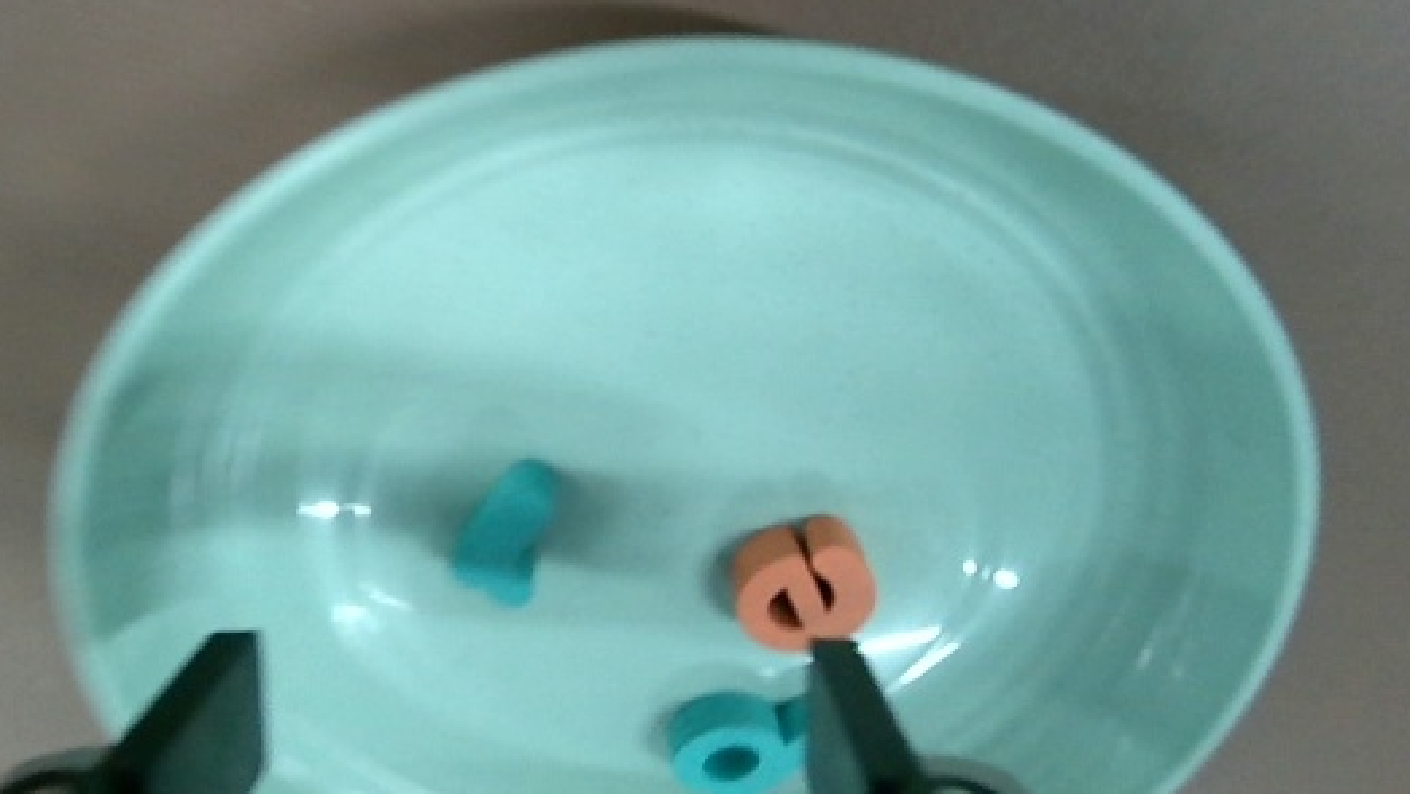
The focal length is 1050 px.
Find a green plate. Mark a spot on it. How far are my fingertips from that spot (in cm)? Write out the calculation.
Where the fingertips would meet: at (543, 671), depth ≈ 16.4 cm
Green plate: at (1091, 343), depth ≈ 16.6 cm
Ahead = object depth − fingertip depth = 16.6 − 16.4 = 0.2 cm
Right of the fingertips ≈ 8.8 cm
Down from the fingertips ≈ -5.2 cm
Distance = √(ahead² + right² + down²) = √(0.2² + 8.8² + (-5.2)²) = 10.2 cm
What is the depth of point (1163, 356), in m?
0.16
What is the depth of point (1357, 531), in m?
0.20
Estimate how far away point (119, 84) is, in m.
0.16
